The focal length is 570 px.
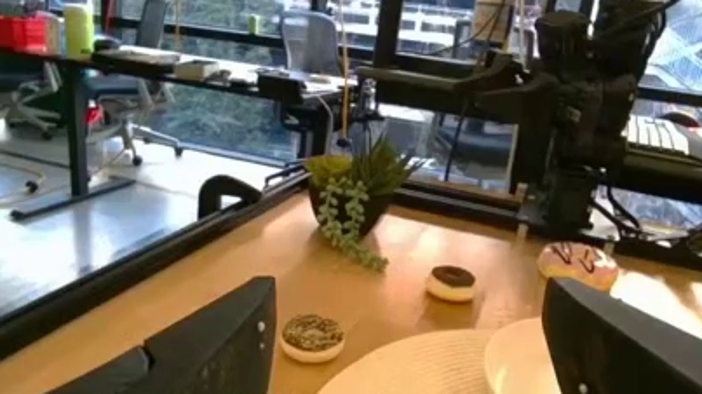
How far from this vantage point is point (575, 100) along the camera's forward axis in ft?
1.84

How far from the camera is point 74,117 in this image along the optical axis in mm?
3188

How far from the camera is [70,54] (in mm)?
2578

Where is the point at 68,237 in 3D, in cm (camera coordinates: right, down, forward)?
(-135.8, 19.8, 273.4)

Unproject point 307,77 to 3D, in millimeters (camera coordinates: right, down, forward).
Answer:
(-184, -506, 2414)

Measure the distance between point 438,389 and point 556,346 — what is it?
0.32 m

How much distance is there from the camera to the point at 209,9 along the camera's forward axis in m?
4.04

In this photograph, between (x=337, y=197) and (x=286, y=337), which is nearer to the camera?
(x=286, y=337)

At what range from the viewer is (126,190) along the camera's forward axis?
350.4 centimetres

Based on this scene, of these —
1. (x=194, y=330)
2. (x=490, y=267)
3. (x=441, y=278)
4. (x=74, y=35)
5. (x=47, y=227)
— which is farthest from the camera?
(x=47, y=227)

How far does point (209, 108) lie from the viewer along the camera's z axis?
4158mm

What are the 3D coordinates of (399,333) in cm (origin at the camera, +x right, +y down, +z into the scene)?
(4.1, 11.5, 47.1)

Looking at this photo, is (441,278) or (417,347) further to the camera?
(441,278)

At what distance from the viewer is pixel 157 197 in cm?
342.8

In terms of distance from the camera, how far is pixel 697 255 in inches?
26.98

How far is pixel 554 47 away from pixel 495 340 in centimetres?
32.9

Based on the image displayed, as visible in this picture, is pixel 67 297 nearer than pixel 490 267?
Yes

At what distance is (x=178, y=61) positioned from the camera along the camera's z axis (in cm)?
240.0

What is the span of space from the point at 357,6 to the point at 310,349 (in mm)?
3248

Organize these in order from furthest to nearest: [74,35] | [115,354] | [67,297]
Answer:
[74,35], [67,297], [115,354]

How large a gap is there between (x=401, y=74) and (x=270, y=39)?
2984mm

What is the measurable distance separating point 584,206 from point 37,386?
0.62 m
